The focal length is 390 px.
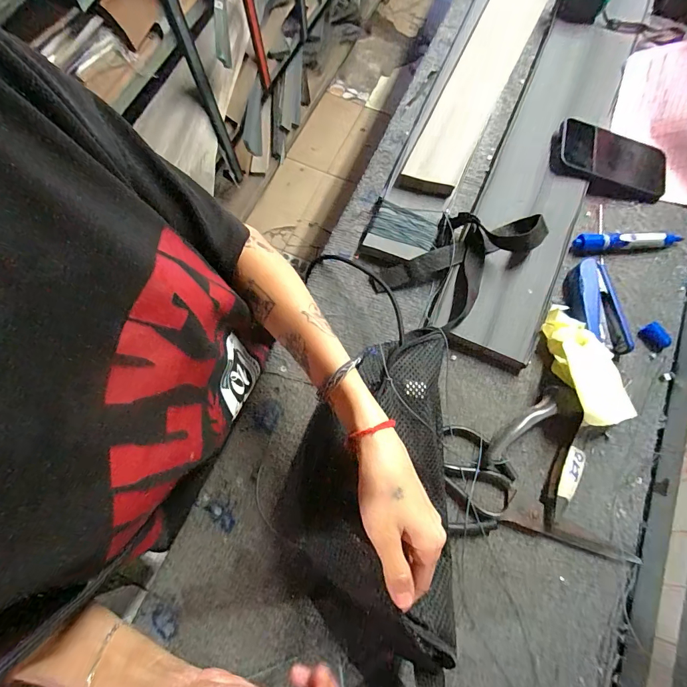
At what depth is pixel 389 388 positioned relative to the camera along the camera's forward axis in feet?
1.128

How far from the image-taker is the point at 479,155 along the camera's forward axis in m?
0.511

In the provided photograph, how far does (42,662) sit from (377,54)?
2130 mm

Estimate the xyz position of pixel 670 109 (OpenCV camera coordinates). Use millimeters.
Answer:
(409, -292, 484)

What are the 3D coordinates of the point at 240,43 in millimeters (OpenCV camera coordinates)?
(-281, -821, 1058)

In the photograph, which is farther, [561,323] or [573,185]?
[573,185]

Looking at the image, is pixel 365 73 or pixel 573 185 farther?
pixel 365 73

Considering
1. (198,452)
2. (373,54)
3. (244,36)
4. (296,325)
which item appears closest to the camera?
(198,452)

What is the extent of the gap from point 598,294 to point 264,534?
44.0 cm

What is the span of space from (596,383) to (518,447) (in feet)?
0.316

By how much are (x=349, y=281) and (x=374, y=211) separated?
0.324ft

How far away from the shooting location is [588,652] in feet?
1.155

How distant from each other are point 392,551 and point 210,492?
8.25 inches

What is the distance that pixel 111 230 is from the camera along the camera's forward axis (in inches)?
8.44

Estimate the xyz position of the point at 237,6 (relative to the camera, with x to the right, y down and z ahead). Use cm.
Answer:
(-26.6, -84.4, 96.9)

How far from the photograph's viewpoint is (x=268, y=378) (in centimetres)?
42.5

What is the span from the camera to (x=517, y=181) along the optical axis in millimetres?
478

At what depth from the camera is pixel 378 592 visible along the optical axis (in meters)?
0.350

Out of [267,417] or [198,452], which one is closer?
[198,452]

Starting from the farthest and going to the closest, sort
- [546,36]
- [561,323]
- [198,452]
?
[546,36], [561,323], [198,452]

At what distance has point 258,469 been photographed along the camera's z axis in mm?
399

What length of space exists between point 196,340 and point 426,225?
0.307 metres

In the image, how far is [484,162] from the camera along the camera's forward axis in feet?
1.659
